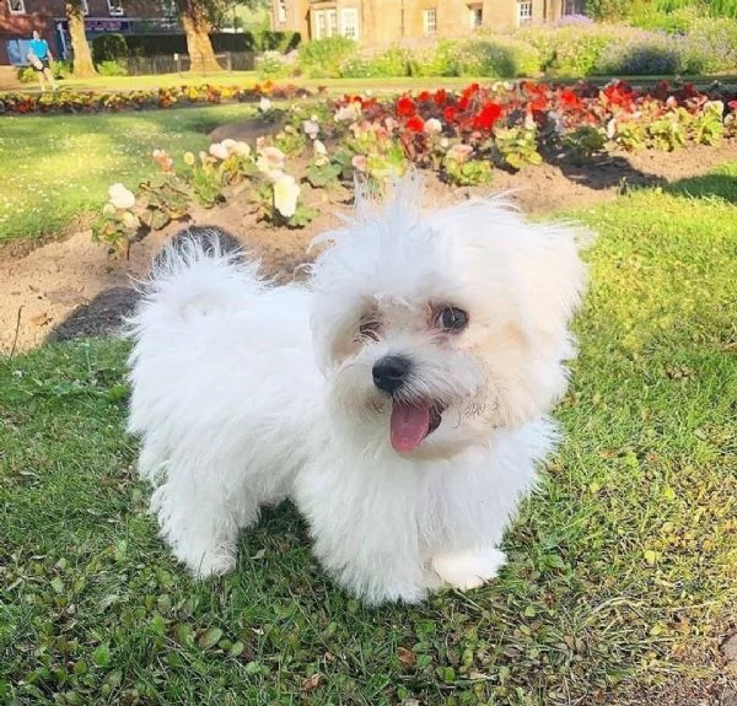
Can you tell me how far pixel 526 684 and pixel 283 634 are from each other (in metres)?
0.80

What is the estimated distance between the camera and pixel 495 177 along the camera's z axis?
7.28 meters

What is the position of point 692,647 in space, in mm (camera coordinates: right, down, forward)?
(1045, 952, 2324)

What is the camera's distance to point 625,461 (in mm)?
3166

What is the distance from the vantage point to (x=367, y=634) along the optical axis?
240 centimetres

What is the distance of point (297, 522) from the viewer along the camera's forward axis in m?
2.91

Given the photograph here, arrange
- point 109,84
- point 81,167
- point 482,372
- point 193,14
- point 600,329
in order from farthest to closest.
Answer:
1. point 193,14
2. point 109,84
3. point 81,167
4. point 600,329
5. point 482,372

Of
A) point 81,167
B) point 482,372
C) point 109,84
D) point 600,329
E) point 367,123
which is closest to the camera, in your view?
point 482,372

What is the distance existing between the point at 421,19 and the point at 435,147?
3036 centimetres

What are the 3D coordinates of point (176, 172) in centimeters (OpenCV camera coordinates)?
(-191, -180, 716)

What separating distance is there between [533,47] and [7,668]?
24998 mm

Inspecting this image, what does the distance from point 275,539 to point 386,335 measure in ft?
4.12

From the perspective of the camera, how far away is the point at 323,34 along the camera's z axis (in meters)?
41.0

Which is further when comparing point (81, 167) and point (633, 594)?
point (81, 167)

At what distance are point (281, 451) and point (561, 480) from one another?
1.36 m

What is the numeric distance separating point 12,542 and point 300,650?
131 cm

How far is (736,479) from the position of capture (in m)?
3.03

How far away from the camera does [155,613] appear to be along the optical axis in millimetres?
2486

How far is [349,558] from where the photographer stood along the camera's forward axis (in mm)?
2348

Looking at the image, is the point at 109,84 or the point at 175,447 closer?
the point at 175,447

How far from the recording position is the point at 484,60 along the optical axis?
22.7 m

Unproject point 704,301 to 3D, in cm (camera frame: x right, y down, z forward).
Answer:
(209, -32, 448)

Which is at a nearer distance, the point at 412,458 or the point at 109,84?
the point at 412,458
